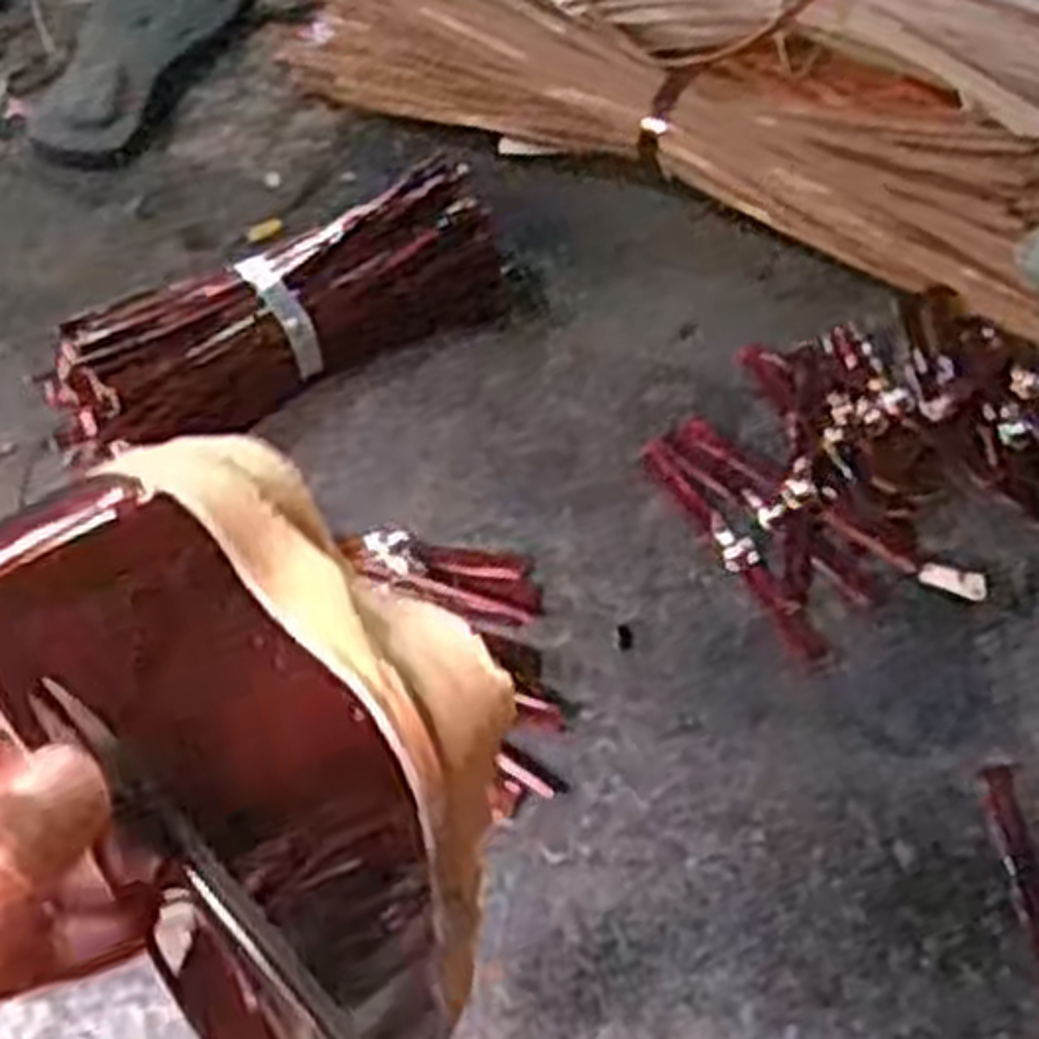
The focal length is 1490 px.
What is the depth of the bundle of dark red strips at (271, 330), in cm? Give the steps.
Edge pixels: (56, 416), (491, 225)
Real size ~ 25.8 cm
Apparent size = sqrt((491 - 56)**2 + (416 - 225)**2) = 475 px
Depth = focal length * real size / apparent size = 1490 * 25.8 / 475 = 80.9 cm
